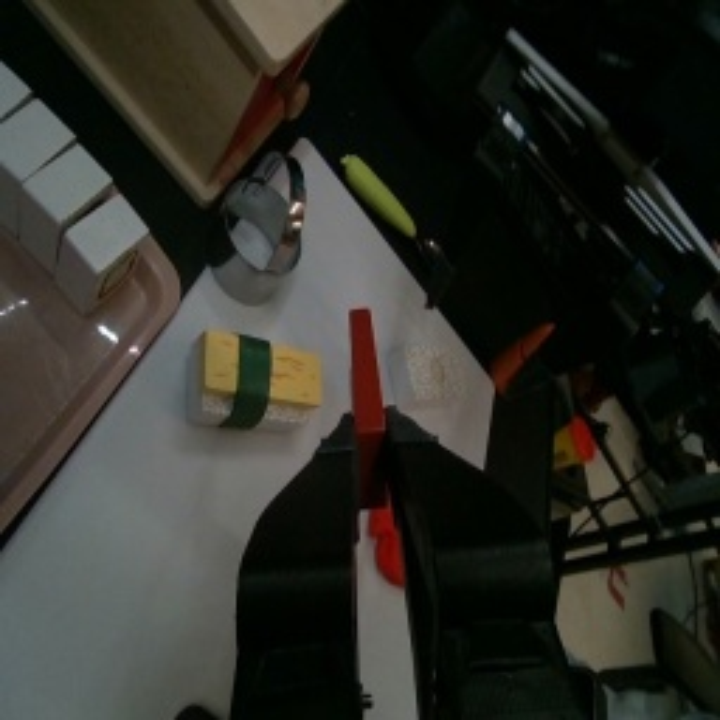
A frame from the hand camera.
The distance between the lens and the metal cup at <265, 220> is 12.9 inches.
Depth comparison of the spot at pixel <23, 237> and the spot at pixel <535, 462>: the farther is the spot at pixel <535, 462>.
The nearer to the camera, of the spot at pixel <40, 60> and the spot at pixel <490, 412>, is the spot at pixel <40, 60>.
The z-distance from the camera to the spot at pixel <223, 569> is 9.6 inches.
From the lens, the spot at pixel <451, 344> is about 17.5 inches away.
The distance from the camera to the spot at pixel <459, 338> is 17.9 inches.
